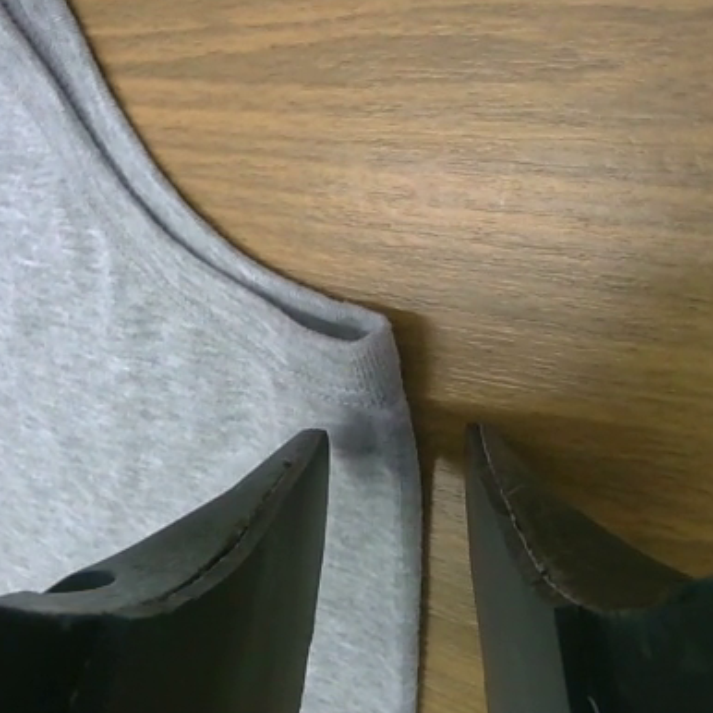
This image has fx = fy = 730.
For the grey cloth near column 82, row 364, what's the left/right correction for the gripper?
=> 9 cm to the left.
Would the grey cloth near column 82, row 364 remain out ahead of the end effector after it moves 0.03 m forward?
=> Yes.
